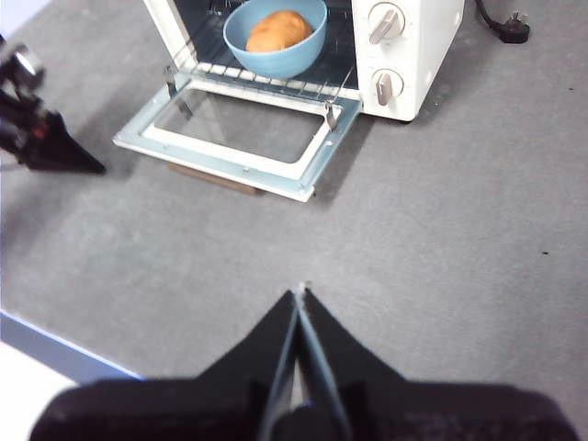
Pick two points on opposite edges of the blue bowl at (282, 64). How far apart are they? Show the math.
True size ≈ 11.3 cm
Opposite edges: (224, 39), (324, 39)
Size in the image = 324 - 224 = 100 px
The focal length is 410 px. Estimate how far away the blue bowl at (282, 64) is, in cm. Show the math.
Distance from the camera = focal length * true size / size in the image = 410 * 11.3 / 100 = 46.3 cm
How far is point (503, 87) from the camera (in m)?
0.54
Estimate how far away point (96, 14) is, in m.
0.85
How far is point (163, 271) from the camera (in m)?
0.48
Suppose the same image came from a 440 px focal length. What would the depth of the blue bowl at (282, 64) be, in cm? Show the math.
Distance from the camera = focal length * true size / size in the image = 440 * 11.3 / 100 = 49.7 cm
